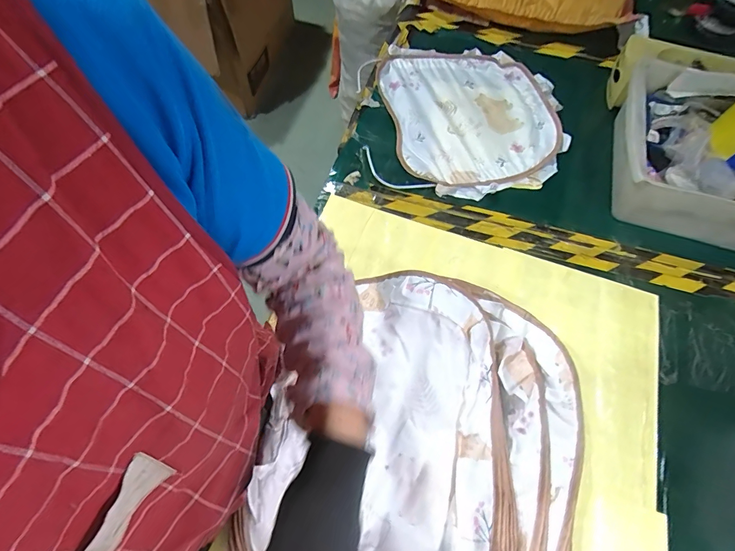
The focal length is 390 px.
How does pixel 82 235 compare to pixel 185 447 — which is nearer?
pixel 82 235

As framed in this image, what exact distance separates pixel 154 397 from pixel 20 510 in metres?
0.068

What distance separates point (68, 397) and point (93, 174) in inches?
3.99

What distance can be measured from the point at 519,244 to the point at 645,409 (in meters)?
0.323

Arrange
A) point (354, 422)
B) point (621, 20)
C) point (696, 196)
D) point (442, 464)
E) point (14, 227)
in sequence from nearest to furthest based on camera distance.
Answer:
point (14, 227) → point (354, 422) → point (442, 464) → point (696, 196) → point (621, 20)

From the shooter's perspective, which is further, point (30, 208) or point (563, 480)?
point (563, 480)

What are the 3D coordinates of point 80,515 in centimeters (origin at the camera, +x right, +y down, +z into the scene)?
(-15.0, 12.6, 20.5)

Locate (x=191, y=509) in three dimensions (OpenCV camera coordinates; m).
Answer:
(-0.126, 0.166, 0.279)

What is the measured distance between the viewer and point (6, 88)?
15.0 cm

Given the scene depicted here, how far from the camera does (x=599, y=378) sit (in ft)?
2.034

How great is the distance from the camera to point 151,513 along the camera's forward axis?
258 millimetres

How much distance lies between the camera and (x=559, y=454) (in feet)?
1.746

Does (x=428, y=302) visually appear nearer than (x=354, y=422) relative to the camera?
No

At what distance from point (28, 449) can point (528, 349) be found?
53.9 centimetres

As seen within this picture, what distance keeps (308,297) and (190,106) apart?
183 mm

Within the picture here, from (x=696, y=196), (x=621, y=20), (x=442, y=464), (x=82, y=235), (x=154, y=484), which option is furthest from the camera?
(x=621, y=20)

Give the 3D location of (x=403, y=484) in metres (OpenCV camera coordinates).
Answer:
(0.046, 0.267, 0.500)

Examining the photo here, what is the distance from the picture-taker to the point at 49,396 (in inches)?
6.70

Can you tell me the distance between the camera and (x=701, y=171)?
673 mm

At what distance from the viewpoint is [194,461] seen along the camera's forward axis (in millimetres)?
258

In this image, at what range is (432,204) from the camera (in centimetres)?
74.9

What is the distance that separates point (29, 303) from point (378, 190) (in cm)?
64.8

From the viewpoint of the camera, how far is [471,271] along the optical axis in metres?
0.700
